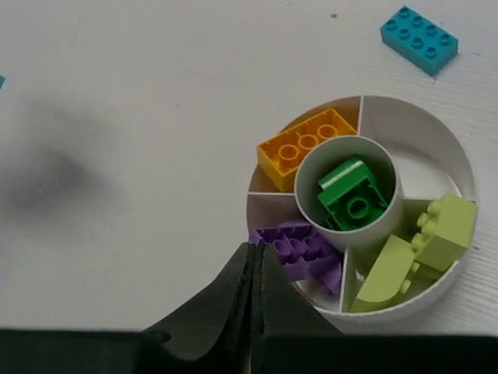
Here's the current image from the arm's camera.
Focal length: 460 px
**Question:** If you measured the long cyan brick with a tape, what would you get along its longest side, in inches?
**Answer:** 2.6

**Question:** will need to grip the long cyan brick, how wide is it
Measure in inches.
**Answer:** 1.4

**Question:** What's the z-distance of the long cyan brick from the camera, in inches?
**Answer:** 15.4

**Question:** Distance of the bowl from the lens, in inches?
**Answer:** 11.5

